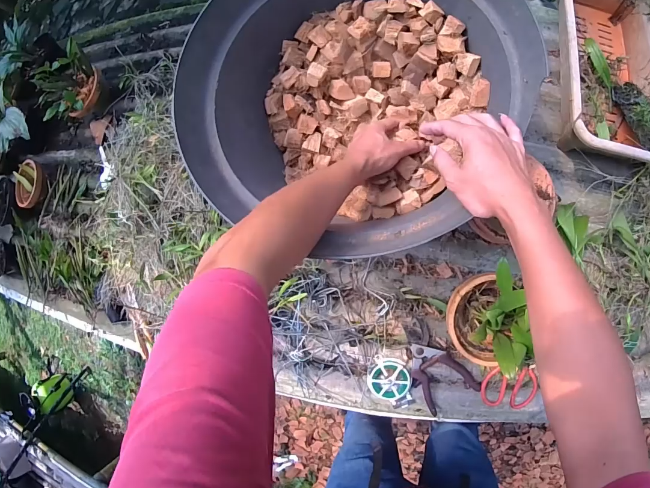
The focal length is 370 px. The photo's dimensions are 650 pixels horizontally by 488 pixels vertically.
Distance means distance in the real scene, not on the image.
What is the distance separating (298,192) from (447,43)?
14.20 inches

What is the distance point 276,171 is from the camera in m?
0.624

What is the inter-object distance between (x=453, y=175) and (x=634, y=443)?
31.7 centimetres

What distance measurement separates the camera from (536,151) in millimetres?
627

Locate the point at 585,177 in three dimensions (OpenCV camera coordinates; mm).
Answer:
(524, -138, 611)

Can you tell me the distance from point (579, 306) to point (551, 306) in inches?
1.04

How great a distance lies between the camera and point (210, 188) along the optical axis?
1.486 ft

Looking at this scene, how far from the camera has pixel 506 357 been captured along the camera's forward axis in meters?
0.457

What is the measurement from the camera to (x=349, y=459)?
2.195 feet

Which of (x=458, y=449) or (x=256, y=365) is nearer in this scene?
(x=256, y=365)

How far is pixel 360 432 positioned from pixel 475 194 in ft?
2.022

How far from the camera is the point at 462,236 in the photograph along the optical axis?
2.231ft

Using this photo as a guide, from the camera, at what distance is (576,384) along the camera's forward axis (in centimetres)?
23.9

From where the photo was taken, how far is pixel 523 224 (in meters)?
0.309

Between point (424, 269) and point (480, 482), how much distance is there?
43.9 centimetres

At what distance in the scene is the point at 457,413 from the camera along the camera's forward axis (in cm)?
66.5

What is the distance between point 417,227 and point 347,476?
1.617 feet

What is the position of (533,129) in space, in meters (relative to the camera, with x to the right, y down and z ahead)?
(0.415, -0.237, 0.638)

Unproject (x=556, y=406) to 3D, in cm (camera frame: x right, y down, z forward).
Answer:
(19.7, 14.6, 25.5)
